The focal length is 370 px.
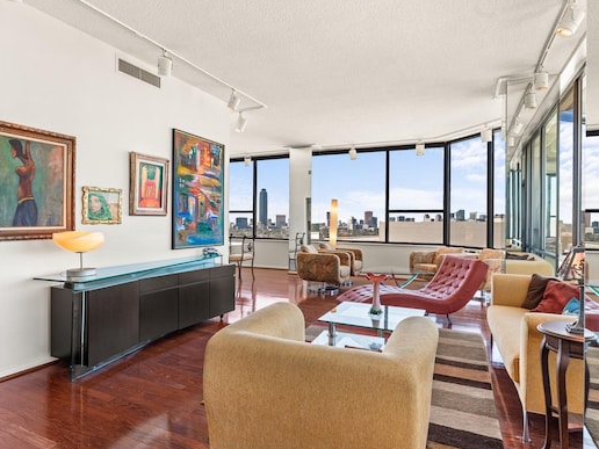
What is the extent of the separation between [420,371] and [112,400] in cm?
215

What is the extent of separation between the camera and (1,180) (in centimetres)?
271

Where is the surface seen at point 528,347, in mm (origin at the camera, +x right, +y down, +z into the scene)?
(1307, 705, 2219)

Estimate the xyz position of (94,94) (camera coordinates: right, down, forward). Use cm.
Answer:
(-195, -124, 340)

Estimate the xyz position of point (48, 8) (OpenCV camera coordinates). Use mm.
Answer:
(-2064, -1772, 2902)

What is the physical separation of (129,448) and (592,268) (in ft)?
7.55

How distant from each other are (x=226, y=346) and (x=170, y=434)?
37.5 inches

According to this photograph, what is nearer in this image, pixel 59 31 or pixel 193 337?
pixel 59 31

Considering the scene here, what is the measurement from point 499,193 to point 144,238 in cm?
549

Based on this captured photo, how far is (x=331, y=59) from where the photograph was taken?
3938 millimetres

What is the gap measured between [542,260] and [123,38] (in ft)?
15.8

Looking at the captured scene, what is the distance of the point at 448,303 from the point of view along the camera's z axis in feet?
14.2

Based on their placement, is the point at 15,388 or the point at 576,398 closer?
the point at 576,398

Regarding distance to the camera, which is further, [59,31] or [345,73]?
[345,73]

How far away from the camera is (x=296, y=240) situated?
8.66 metres

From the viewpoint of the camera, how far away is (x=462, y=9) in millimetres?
3052

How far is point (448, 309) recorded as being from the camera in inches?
171

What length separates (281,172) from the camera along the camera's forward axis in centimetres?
961

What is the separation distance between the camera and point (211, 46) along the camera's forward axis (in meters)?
3.60

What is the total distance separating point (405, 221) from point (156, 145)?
6.06 meters

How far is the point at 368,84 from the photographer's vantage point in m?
4.69

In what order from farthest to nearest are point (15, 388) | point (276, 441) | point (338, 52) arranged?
point (338, 52) → point (15, 388) → point (276, 441)

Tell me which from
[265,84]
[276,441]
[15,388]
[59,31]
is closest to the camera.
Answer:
[276,441]
